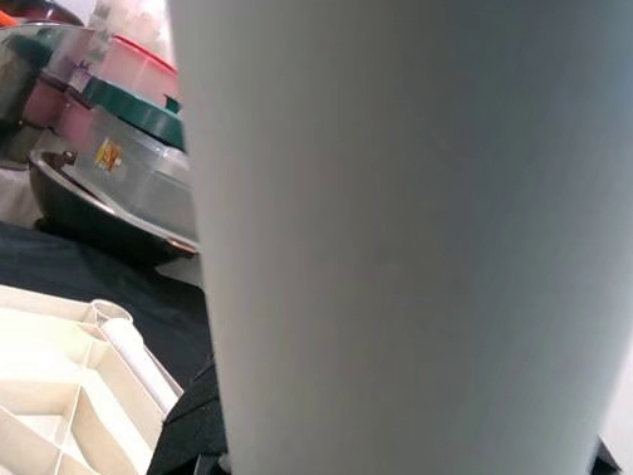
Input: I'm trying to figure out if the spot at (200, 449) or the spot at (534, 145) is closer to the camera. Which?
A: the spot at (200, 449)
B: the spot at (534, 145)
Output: B
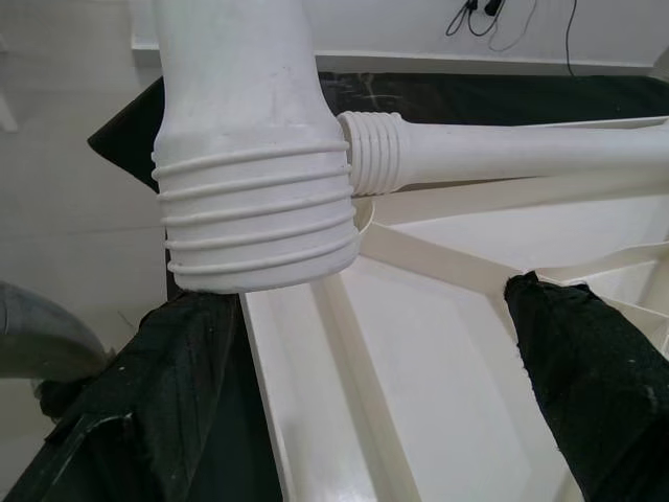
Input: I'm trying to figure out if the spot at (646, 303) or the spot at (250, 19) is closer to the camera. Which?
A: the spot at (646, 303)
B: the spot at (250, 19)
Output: B
